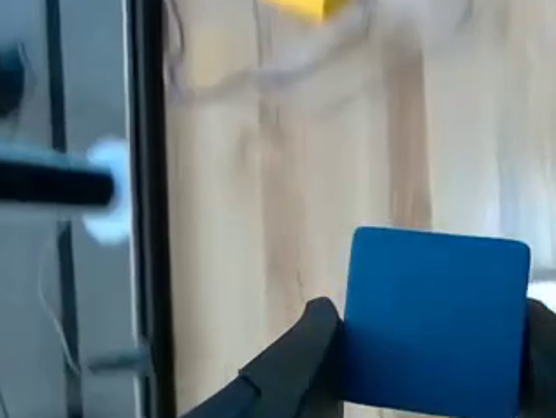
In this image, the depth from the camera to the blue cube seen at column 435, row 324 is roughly 9.0 centimeters.
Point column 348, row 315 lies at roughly 9.5 centimeters from the camera.
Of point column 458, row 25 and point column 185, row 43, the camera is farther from point column 185, row 43.
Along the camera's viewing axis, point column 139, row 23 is 50.3 centimeters out.
